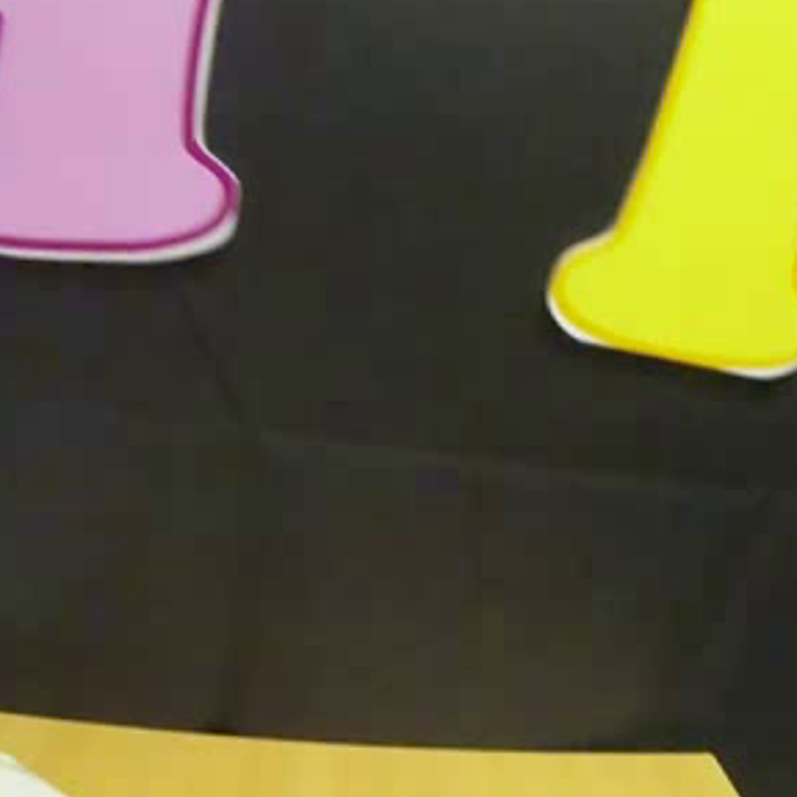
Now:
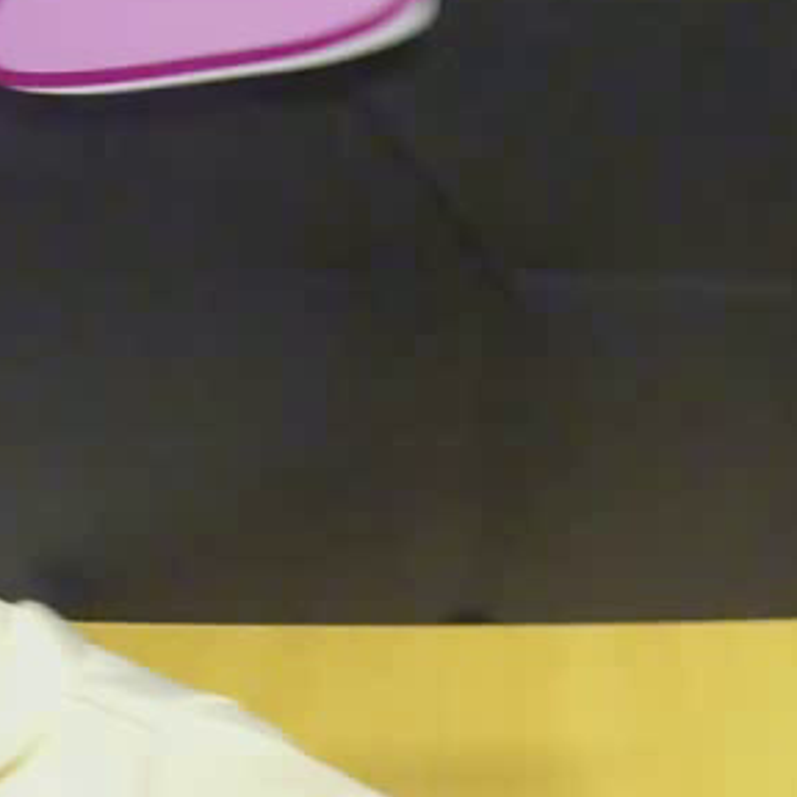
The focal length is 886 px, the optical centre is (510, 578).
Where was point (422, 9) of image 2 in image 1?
[228, 228]
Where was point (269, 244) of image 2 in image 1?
[96, 391]
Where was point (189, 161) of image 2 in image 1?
[53, 319]
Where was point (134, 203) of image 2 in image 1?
[8, 343]
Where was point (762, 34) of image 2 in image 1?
[466, 265]
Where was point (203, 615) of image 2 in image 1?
out of view
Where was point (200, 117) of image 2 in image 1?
[68, 287]
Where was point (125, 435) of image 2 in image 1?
out of view
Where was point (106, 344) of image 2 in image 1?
out of view
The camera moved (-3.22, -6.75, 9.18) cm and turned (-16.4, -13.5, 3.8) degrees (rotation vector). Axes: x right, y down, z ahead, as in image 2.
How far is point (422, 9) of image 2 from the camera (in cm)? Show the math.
Match in image 1: (228, 228)
Lens distortion: too large to triangulate
Estimated depth ~ 22.0 cm
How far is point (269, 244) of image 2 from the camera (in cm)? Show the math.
Match in image 1: (96, 391)
Lens distortion: too large to triangulate
Estimated depth ~ 28.7 cm
